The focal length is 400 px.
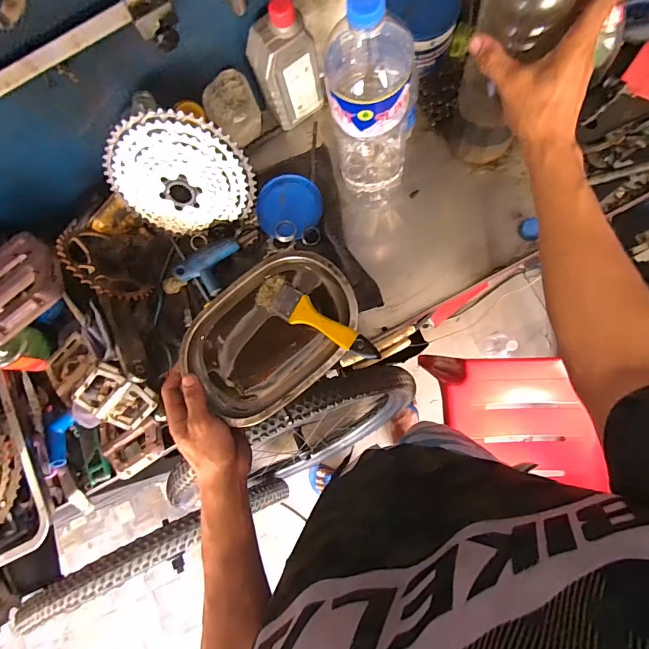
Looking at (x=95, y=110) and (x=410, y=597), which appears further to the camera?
(x=95, y=110)

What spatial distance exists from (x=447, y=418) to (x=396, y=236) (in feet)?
1.718

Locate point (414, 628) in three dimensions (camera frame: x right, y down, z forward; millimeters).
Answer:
(49, 164, 214)

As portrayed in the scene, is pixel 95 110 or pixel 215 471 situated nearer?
pixel 215 471

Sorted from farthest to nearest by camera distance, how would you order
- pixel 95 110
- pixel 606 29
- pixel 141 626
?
pixel 141 626 > pixel 95 110 > pixel 606 29

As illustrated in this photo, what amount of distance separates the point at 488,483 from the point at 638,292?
0.219 meters

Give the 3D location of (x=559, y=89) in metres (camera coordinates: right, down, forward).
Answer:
(0.225, -0.225, 0.380)

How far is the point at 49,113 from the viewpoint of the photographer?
0.482m

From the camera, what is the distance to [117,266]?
0.621 m

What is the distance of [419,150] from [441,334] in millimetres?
853

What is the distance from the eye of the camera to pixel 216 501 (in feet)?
1.368

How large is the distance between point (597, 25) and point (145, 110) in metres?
0.490

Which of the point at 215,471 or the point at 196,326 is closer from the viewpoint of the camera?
the point at 215,471

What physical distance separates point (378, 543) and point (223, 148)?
1.615ft

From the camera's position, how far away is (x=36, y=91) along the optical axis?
44.5 centimetres

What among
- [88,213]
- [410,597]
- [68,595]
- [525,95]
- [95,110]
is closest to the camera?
[410,597]

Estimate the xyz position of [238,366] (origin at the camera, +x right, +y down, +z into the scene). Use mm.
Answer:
(-135, 66, 623)

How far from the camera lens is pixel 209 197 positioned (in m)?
0.567

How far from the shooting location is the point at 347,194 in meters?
0.621

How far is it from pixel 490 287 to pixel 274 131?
989 millimetres

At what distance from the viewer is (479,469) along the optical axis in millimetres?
380

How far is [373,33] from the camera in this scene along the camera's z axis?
1.128 feet

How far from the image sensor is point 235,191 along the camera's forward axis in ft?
1.883
